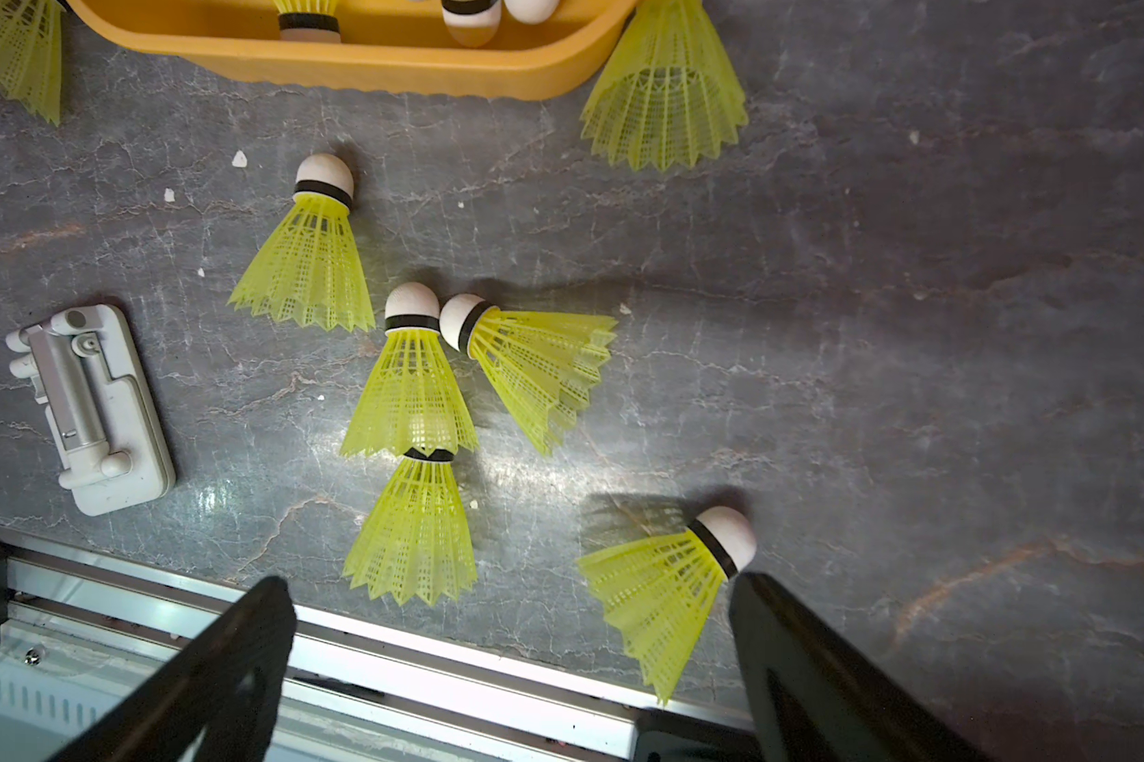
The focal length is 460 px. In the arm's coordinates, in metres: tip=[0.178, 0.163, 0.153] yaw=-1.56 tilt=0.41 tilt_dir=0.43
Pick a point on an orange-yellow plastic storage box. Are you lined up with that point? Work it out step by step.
Orange-yellow plastic storage box: at (170, 2)
Where the gripper would land: (557, 441)
Error right in the picture ≈ -0.196 m
Error up in the picture ≈ 0.195 m
Picture right, in the arm's axes = (cos(yaw), sin(yaw)) = (cos(-1.56), sin(-1.56)) = (0.011, -1.000)
Picture up, in the arm's axes = (-sin(yaw), cos(yaw)) = (1.000, 0.011)
Move = error right × picture right + error up × picture up = -0.196 × (0.011, -1.000) + 0.195 × (1.000, 0.011) = (0.193, 0.198) m
Target = tip + move = (0.178, 0.163) + (0.193, 0.198) = (0.371, 0.361) m
Distance to move = √(0.193² + 0.198²) = 0.277 m
Lined up (within 0.02 m)? 0.277 ≥ 0.02, so no
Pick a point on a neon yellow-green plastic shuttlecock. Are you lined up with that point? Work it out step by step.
Neon yellow-green plastic shuttlecock: at (657, 578)
Where the gripper would land: (557, 441)
Error right in the picture ≈ 0.044 m
Error up in the picture ≈ -0.053 m
Picture right, in the arm's axes = (cos(yaw), sin(yaw)) = (cos(-1.56), sin(-1.56)) = (0.011, -1.000)
Picture up, in the arm's axes = (-sin(yaw), cos(yaw)) = (1.000, 0.011)
Move = error right × picture right + error up × picture up = 0.044 × (0.011, -1.000) + (-0.053) × (1.000, 0.011) = (-0.053, -0.045) m
Target = tip + move = (0.178, 0.163) + (-0.053, -0.045) = (0.125, 0.118) m
Distance to move = √((-0.053)² + (-0.045)²) = 0.070 m
Lined up (within 0.02 m)? 0.070 ≥ 0.02, so no
